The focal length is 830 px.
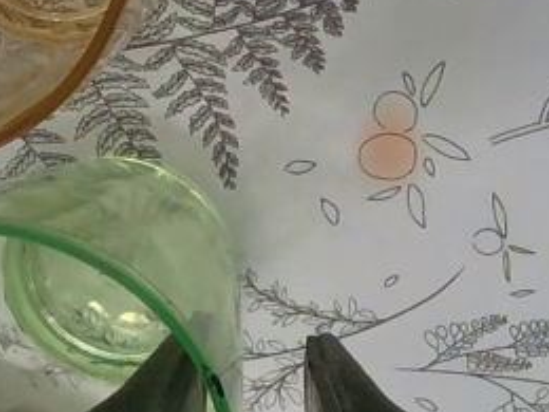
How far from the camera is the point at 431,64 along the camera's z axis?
0.179 metres

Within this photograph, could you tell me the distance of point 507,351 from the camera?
196mm

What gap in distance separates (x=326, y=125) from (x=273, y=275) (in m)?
0.038

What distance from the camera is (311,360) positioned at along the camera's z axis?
0.130 meters

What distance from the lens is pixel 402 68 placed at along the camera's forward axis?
0.590 ft

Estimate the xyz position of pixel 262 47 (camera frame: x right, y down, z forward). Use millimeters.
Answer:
(-3, -34, 181)

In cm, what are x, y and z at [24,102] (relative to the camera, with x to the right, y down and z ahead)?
(-3.4, -1.4, 11.2)

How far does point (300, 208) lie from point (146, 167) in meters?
0.036

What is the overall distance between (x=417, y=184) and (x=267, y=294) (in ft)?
0.144

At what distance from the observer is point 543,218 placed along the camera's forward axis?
186mm

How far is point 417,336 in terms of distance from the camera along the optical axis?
0.197 m

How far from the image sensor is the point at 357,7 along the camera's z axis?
0.177m

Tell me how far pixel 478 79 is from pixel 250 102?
0.049m

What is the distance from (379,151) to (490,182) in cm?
2.6

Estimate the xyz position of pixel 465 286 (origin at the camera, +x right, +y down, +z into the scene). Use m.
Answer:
(0.044, 0.019, 0.193)

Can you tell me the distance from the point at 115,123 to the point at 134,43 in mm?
19

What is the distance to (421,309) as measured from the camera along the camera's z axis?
19.5 centimetres

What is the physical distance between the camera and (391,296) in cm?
19.5
